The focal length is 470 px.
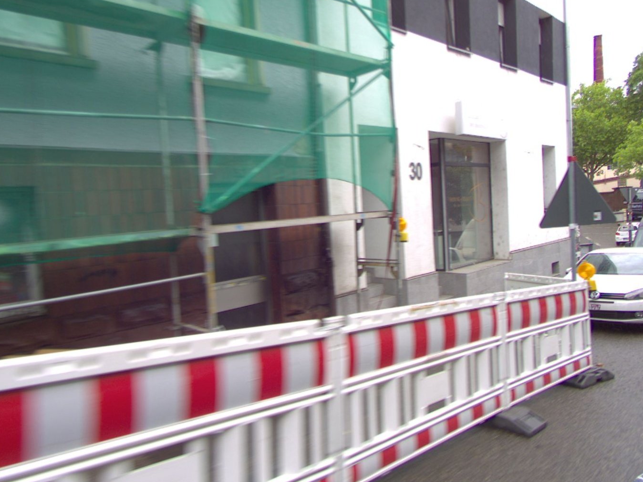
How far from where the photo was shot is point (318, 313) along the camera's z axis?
687 centimetres

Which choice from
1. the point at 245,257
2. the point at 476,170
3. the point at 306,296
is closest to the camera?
the point at 306,296

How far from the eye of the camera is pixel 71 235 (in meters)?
3.80

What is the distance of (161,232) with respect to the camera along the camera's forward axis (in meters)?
4.26

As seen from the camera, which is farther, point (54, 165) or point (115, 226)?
point (115, 226)

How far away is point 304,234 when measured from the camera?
675cm

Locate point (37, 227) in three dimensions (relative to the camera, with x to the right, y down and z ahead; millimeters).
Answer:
(-2708, -128, 4264)

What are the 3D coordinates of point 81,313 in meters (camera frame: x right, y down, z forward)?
(-2.38, 0.70, 4.48)

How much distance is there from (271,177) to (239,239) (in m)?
2.00

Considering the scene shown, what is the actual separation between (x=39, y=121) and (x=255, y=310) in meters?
4.02

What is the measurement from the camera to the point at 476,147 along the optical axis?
1117cm

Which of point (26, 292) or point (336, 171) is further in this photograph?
point (336, 171)

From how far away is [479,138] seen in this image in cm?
1112

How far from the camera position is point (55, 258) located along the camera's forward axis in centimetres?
389

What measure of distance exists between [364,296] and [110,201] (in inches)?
169

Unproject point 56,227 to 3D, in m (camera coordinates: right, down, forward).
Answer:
(-2.42, -0.12, 4.10)

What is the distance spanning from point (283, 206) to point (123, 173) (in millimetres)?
2323

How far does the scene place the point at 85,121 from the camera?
4553 millimetres

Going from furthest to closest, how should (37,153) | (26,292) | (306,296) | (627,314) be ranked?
(627,314) → (306,296) → (26,292) → (37,153)

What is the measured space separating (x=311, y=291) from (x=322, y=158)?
1.80 m

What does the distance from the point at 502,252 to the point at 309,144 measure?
22.3 feet

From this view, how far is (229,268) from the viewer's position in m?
7.75

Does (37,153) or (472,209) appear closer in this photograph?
(37,153)
